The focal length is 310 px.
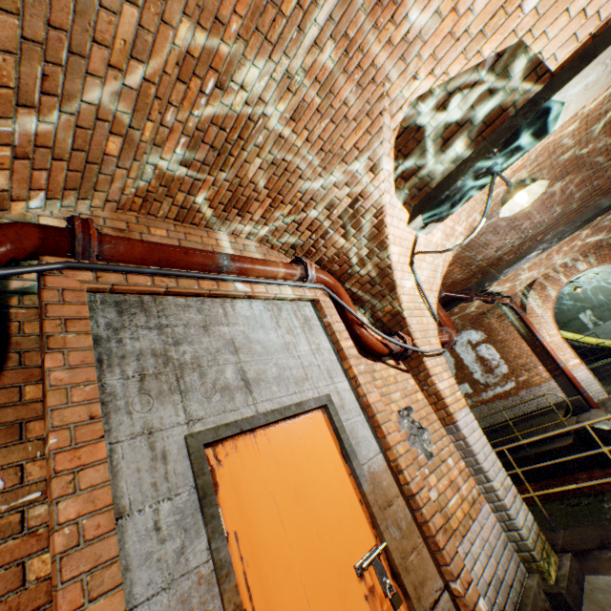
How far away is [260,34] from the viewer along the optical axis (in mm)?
1851

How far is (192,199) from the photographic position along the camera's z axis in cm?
266

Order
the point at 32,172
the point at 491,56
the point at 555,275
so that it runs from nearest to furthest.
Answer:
the point at 32,172 < the point at 491,56 < the point at 555,275

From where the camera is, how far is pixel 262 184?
2.80 m

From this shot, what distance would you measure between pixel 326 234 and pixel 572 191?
209 inches

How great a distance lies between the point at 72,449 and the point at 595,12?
14.4 feet

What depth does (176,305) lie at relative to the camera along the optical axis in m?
2.20

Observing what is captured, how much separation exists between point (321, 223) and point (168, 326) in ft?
6.44

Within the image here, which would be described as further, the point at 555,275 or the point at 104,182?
the point at 555,275

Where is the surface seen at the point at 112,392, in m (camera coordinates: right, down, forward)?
(-1.03, 0.47, 1.63)

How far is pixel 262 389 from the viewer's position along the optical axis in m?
2.24

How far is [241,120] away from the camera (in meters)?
2.25

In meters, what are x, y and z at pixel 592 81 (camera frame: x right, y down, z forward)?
(2.51, -1.96, 2.67)

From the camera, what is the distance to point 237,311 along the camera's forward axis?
8.28 feet

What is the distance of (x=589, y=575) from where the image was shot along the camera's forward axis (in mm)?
3131

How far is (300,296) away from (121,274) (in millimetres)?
1570

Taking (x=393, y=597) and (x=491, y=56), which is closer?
(x=393, y=597)

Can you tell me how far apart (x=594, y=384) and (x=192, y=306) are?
12640 millimetres

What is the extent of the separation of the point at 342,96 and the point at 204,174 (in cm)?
124

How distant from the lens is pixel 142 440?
5.24 ft

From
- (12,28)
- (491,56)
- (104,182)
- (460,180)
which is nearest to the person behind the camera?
(12,28)

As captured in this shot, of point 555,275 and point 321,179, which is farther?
point 555,275

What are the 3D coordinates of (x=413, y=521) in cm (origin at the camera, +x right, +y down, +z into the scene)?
(86, 171, 241)
